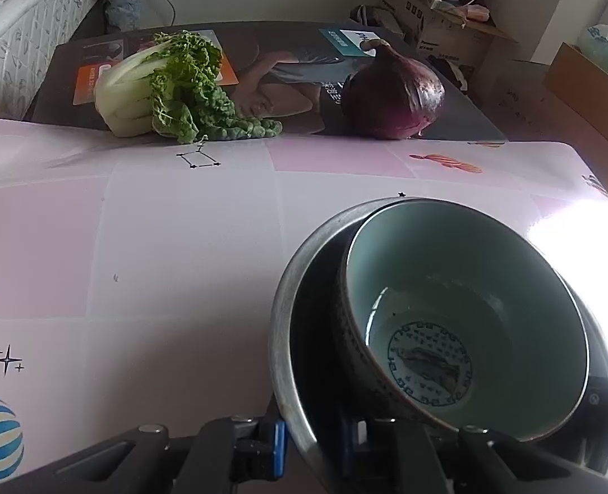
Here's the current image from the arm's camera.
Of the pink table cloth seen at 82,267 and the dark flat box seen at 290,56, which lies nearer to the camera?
The pink table cloth.
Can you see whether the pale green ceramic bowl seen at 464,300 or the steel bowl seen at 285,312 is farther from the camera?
The pale green ceramic bowl.
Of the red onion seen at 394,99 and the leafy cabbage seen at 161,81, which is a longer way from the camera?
The red onion.
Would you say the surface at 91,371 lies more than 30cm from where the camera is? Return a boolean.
False
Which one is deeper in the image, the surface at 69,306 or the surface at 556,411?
The surface at 69,306.
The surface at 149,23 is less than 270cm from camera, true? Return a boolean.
True
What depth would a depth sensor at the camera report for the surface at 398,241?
About 18.2cm.
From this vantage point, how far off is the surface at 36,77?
About 64.4cm.
